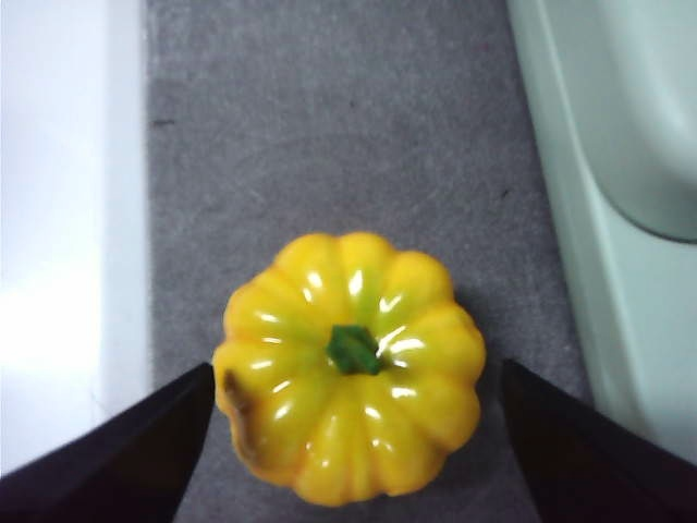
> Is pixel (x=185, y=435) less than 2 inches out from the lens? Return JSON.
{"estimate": false}
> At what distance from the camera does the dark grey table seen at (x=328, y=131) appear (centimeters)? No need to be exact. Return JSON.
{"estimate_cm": 20}
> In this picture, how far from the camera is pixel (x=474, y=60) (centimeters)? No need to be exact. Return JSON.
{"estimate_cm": 21}
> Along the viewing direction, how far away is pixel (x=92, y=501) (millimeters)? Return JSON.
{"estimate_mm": 75}
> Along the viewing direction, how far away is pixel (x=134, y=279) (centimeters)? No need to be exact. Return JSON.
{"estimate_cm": 19}
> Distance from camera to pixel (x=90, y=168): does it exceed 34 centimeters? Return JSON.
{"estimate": false}
